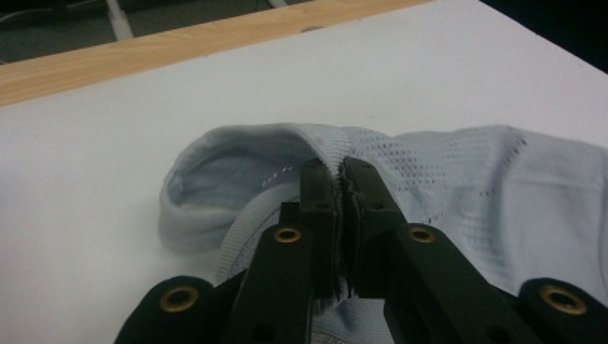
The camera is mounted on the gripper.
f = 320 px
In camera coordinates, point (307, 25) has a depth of 0.420 m.
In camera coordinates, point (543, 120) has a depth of 0.310 m.
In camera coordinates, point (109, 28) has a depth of 1.420 m.
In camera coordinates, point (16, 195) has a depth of 0.218 m.
